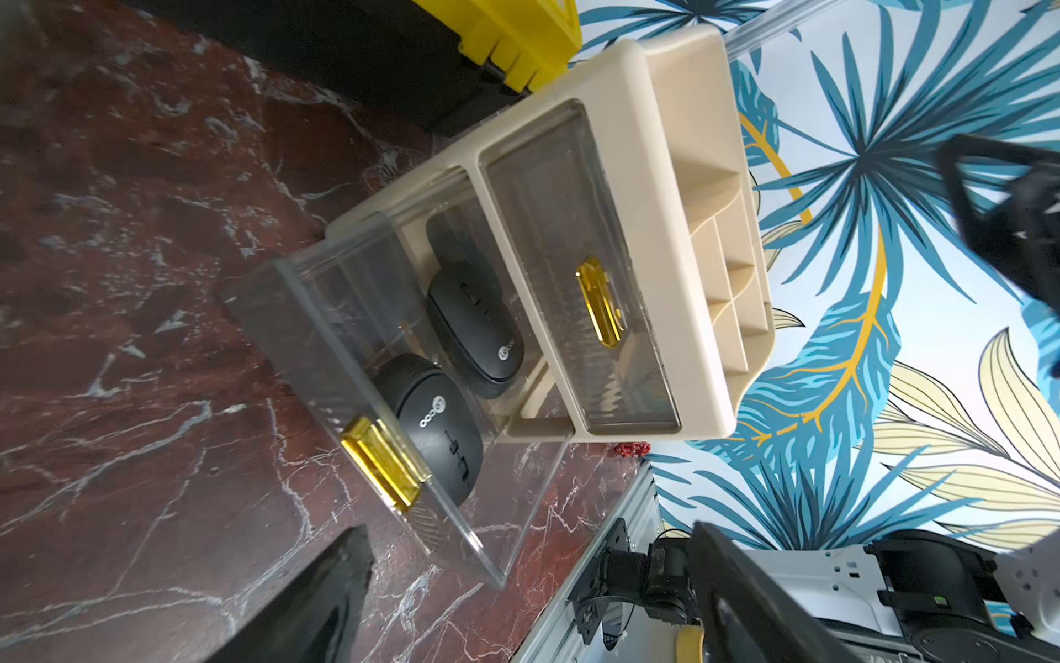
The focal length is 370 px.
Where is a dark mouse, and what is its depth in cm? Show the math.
Pixel: (417, 390)
Edge pixels: (396, 357), (476, 478)
Apparent size = √((476 - 396)² + (478 - 357)²) = 145 px
Real size ≈ 8.8 cm
Distance from the camera = focal length · real size / apparent size = 370 · 8.8 / 145 = 22.5 cm
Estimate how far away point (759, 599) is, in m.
0.068
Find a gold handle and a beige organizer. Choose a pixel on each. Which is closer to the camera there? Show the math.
Gold handle: pixel (605, 314), depth ≈ 20.5 cm
Beige organizer: pixel (605, 178), depth ≈ 17.9 cm
Comparison: 17.9 < 20.5
Answer: beige organizer
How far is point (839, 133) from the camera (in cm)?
62.7
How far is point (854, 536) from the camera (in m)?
0.664
